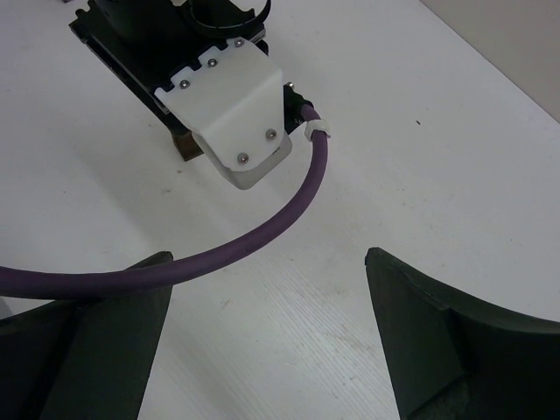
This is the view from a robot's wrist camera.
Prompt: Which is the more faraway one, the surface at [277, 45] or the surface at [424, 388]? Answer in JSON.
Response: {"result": "surface at [277, 45]"}

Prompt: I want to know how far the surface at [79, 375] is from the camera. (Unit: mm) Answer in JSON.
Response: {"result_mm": 81}

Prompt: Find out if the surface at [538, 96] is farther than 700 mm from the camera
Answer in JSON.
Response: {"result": false}

